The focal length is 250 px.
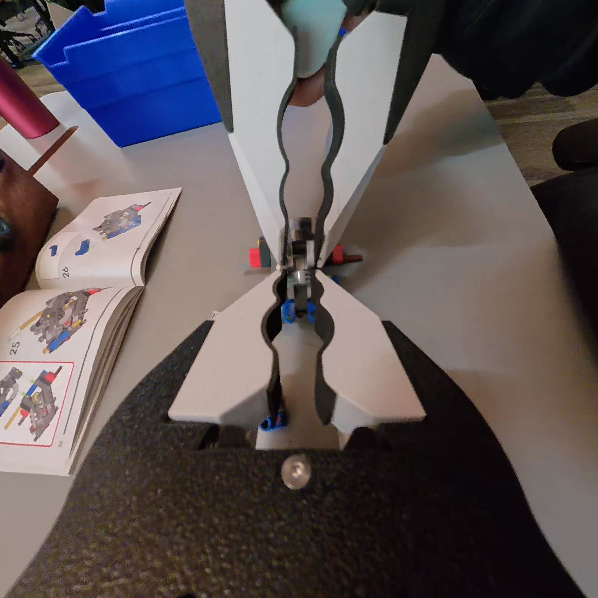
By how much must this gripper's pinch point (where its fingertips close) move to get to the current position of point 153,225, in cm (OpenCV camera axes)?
(-14.2, -5.7, 9.2)

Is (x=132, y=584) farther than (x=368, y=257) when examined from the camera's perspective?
No

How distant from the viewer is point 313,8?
0.101 metres

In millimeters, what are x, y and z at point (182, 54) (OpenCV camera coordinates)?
(-130, -272, 279)

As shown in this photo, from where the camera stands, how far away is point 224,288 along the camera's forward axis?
0.207m

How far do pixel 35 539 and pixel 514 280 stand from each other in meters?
0.332

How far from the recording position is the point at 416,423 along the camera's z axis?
63 millimetres

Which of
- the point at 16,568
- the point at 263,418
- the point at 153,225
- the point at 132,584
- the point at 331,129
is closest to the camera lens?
the point at 132,584

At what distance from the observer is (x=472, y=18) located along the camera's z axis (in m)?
0.153

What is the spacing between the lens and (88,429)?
6.49 inches

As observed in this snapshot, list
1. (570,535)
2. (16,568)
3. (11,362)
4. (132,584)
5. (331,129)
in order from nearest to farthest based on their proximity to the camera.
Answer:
(132,584)
(570,535)
(16,568)
(11,362)
(331,129)

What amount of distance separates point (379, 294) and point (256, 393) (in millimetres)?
139

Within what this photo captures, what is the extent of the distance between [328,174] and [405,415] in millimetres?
102

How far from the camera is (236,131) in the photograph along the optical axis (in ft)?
0.338

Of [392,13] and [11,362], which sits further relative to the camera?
[11,362]

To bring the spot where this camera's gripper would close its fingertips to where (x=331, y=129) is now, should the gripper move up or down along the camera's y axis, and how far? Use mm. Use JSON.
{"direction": "up", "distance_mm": 187}

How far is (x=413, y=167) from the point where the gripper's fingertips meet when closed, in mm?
189

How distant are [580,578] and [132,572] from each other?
17.6 centimetres

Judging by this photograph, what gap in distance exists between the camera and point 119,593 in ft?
0.122

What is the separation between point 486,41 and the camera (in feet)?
0.539

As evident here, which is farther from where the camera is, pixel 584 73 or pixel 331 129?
pixel 331 129

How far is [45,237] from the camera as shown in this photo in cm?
27.3

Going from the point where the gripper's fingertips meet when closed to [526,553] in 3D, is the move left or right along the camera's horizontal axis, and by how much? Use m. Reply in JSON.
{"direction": "right", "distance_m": 0.039}

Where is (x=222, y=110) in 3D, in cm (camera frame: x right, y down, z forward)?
(-3.0, -7.5, 10.0)

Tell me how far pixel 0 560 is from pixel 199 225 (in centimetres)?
25.1

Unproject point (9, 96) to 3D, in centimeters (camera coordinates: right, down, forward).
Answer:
(-42.3, -29.6, 36.7)

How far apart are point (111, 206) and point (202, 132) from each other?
0.159m
